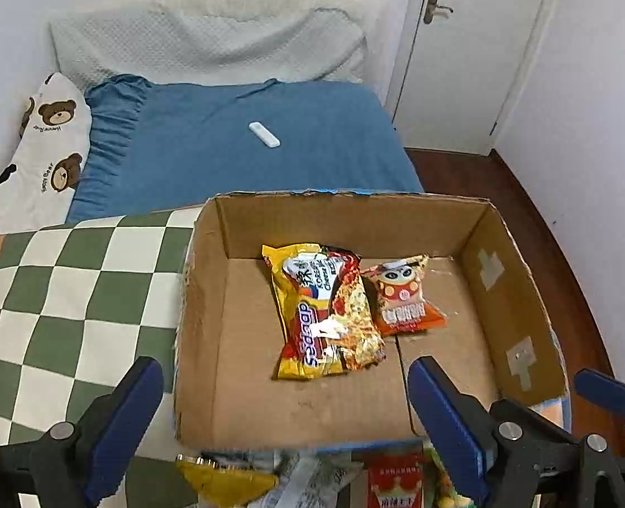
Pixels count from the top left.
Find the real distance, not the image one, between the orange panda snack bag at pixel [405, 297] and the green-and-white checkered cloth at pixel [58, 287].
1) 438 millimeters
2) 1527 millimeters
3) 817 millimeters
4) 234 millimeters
1
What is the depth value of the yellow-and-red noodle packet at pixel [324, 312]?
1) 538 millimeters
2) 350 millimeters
2
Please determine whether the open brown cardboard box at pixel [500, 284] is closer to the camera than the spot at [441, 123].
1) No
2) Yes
2
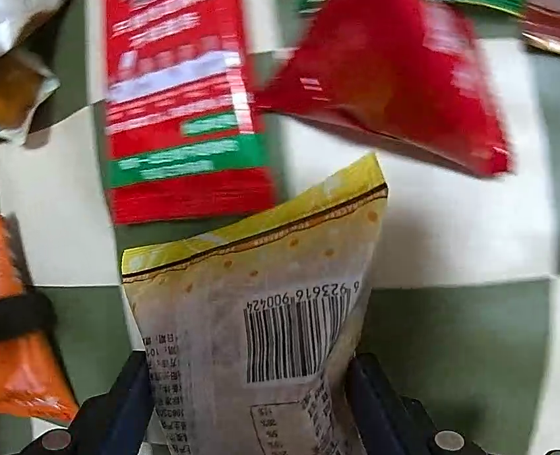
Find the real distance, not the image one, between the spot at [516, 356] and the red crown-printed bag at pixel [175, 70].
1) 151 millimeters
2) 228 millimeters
1
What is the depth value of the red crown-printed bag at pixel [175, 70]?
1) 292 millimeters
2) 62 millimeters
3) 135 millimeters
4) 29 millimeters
3
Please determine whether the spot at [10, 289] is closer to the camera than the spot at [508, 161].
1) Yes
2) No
2
